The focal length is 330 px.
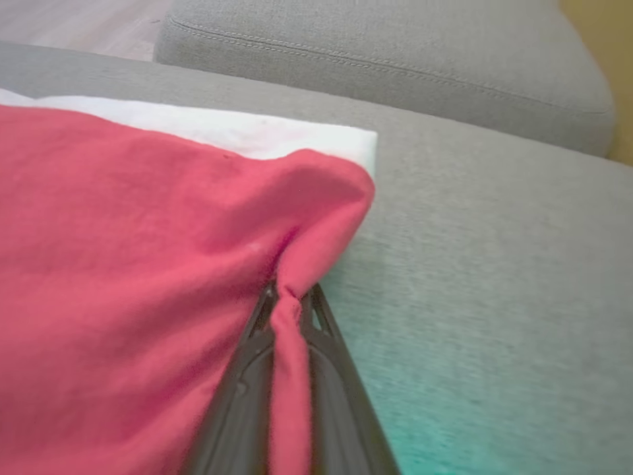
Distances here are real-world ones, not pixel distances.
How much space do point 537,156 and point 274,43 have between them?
271mm

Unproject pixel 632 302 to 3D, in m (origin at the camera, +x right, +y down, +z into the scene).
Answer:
(0.138, 0.028, 0.147)

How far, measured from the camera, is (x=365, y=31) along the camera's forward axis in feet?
1.17

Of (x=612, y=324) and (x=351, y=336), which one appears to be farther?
(x=612, y=324)

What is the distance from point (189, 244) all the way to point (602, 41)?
634 mm

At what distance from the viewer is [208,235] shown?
10.4 centimetres

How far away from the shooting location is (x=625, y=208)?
0.658 ft

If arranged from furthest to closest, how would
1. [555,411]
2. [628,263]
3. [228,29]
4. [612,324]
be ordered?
[228,29] > [628,263] > [612,324] > [555,411]

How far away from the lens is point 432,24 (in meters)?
0.37

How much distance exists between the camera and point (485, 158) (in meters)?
0.21

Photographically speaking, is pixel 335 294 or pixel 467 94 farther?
pixel 467 94

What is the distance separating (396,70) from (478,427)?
34.3 cm

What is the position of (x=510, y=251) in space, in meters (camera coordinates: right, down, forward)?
(0.086, 0.007, 0.152)

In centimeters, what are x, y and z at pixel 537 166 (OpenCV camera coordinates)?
(13.5, -4.3, 21.3)

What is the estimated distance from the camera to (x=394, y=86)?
356 millimetres

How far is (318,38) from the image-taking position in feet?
1.16

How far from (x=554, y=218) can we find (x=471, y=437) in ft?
0.42

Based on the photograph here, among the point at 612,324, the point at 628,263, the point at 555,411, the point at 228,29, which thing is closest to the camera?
the point at 555,411

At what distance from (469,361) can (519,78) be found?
355 millimetres

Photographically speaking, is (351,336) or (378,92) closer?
(351,336)

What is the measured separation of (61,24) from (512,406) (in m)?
1.45

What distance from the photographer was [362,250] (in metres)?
0.14

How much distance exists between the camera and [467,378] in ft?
0.36
